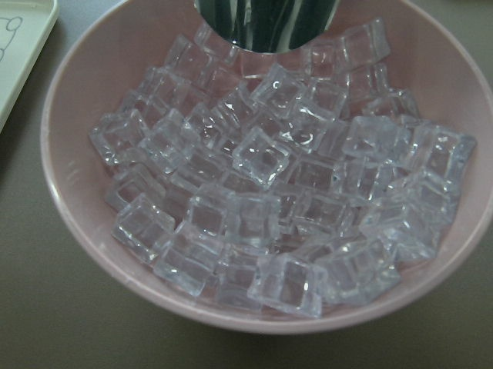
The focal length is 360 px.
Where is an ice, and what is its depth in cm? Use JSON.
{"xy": [142, 227], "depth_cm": 17.2}
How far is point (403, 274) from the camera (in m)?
0.146
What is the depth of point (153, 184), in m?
0.192
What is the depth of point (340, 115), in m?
0.213
